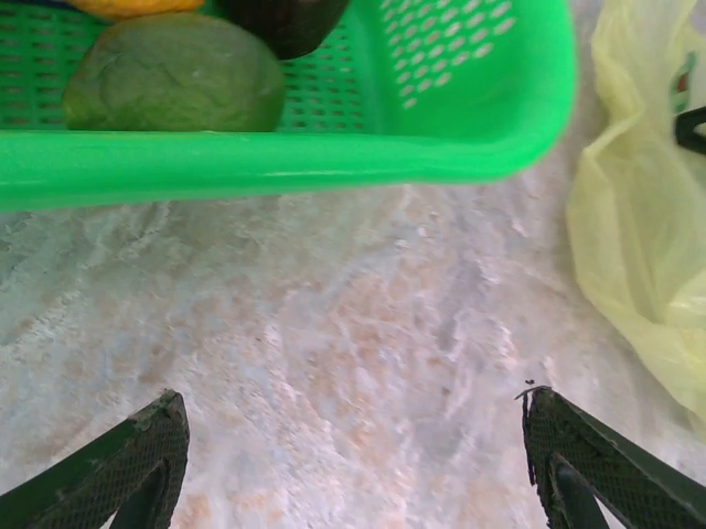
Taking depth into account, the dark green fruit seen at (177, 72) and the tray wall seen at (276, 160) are 6.2 centimetres apart.
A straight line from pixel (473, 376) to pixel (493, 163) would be 14.0 centimetres long.
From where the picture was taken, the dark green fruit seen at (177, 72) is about 14.2 centimetres away.
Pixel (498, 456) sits 24.1 centimetres from the camera.
